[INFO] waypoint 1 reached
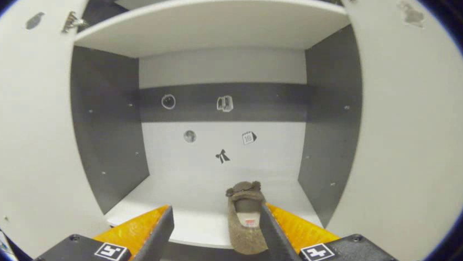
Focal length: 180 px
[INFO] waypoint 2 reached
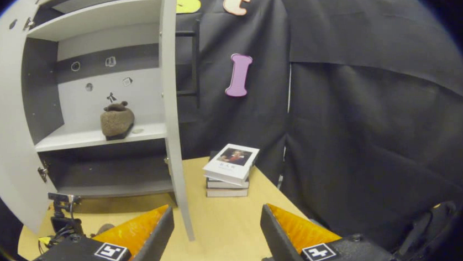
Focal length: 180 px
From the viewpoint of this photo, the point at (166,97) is 198 millimeters away.
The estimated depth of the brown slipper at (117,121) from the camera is 374 millimeters.
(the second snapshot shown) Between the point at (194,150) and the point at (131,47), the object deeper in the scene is the point at (194,150).
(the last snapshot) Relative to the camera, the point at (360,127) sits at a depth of 688 millimeters.
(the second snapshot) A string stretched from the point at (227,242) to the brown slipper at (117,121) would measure 491 millimeters.
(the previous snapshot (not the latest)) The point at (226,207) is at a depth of 382 millimeters.
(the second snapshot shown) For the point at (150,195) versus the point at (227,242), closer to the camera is the point at (227,242).
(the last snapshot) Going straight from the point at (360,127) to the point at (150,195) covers 1001 millimeters.
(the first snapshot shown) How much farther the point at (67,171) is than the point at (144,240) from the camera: 113 millimeters.
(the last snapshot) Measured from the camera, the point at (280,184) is 1332 millimeters away.
